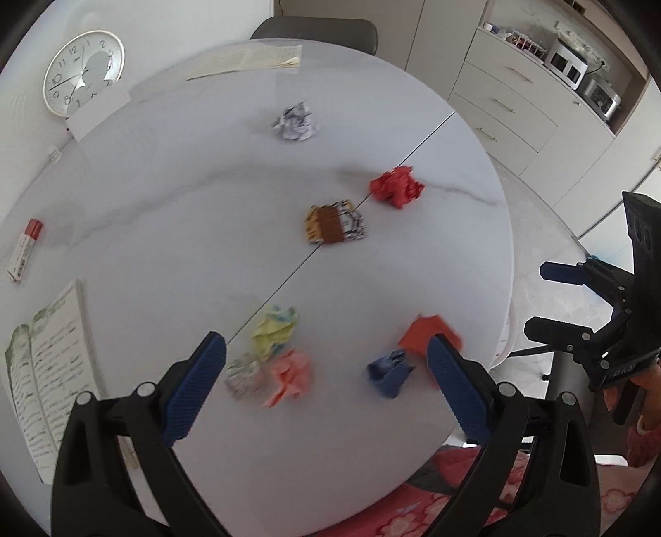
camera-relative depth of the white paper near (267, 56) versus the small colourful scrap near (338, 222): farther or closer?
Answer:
farther
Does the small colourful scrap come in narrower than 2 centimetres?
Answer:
no
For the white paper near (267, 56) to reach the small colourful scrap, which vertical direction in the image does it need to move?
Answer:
down
